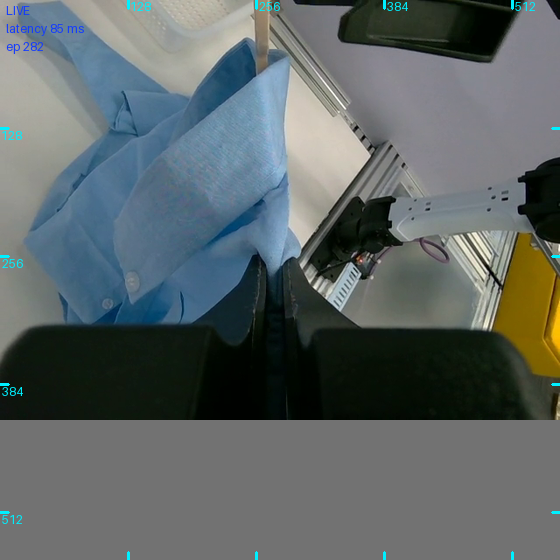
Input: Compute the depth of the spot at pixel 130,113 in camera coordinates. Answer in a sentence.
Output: It's about 19.8 inches away.
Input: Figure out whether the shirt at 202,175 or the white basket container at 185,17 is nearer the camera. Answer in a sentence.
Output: I'd say the shirt.
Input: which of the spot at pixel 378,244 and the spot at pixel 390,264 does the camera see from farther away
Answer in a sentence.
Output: That's the spot at pixel 390,264.
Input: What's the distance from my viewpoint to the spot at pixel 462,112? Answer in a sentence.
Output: The camera is 27.7 inches from the spot at pixel 462,112.
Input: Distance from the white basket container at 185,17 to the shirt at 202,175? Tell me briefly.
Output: Best guess: 23.0 inches.
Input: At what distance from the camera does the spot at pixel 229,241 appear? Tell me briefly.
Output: About 6.4 inches from the camera.
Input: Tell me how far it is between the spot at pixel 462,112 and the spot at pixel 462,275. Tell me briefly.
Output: Best guess: 17.6 inches.
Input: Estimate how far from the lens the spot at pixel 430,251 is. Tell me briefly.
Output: 33.8 inches or so.
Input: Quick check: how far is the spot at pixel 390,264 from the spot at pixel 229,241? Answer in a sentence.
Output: The distance is about 26.4 inches.
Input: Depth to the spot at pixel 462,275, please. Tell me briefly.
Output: Depth: 36.1 inches.
